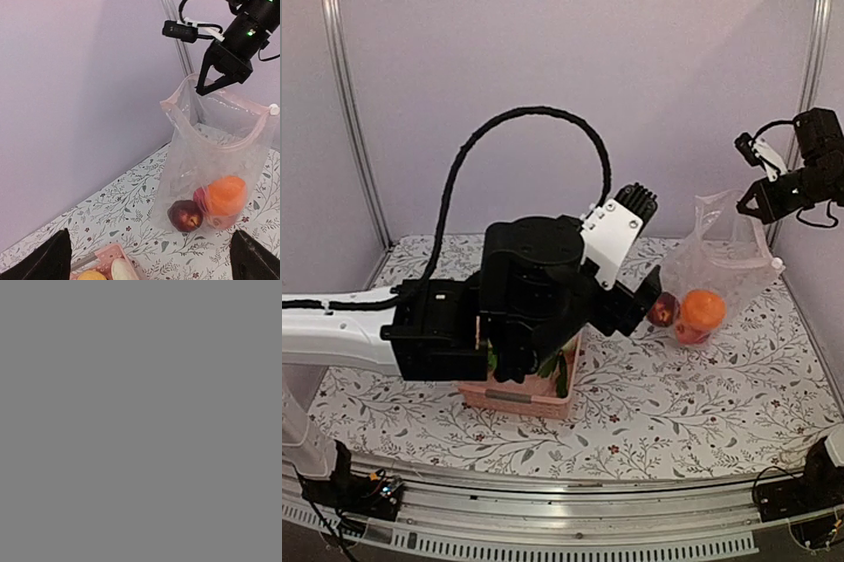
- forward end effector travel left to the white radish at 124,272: 0.16 meters
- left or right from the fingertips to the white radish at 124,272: Left
